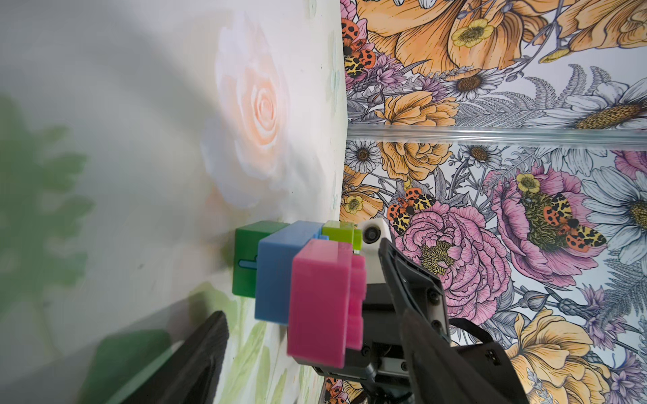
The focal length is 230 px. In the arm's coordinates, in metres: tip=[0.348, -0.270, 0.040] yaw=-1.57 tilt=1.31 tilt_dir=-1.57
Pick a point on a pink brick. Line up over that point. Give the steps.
Pink brick: at (321, 301)
Spot straight below the gripper: (239, 303)
Error right in the picture ≈ -0.010 m, ignoring height (the point only appears right of the landing spot because of the viewpoint)
Error up in the picture ≈ 0.026 m
Picture right, in the arm's axes = (cos(yaw), sin(yaw)) = (cos(-1.57), sin(-1.57)) = (0.001, -1.000)
Picture up, in the arm's axes = (-sin(yaw), cos(yaw)) = (1.000, 0.001)
Move = error right × picture right + error up × picture up = -0.010 × (0.001, -1.000) + 0.026 × (1.000, 0.001) = (0.026, 0.010) m
Goal = tip + move = (0.348, -0.270) + (0.026, 0.010) = (0.374, -0.260) m
Length of the move = √(0.026² + 0.010²) = 0.028 m
Lined up to begin with (within 0.02 m)? 0.028 ≥ 0.02, so no
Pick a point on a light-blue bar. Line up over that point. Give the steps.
Light-blue bar: at (277, 276)
Spot straight below the gripper: (239, 303)
Error right in the picture ≈ -0.002 m
Error up in the picture ≈ 0.023 m
Picture right, in the arm's axes = (cos(yaw), sin(yaw)) = (cos(-1.57), sin(-1.57)) = (0.001, -1.000)
Picture up, in the arm's axes = (-sin(yaw), cos(yaw)) = (1.000, 0.001)
Move = error right × picture right + error up × picture up = -0.002 × (0.001, -1.000) + 0.023 × (1.000, 0.001) = (0.023, 0.002) m
Goal = tip + move = (0.348, -0.270) + (0.023, 0.002) = (0.371, -0.268) m
Length of the move = √(0.023² + 0.002²) = 0.023 m
Lined up to begin with (within 0.02 m)? 0.023 ≥ 0.02, so no
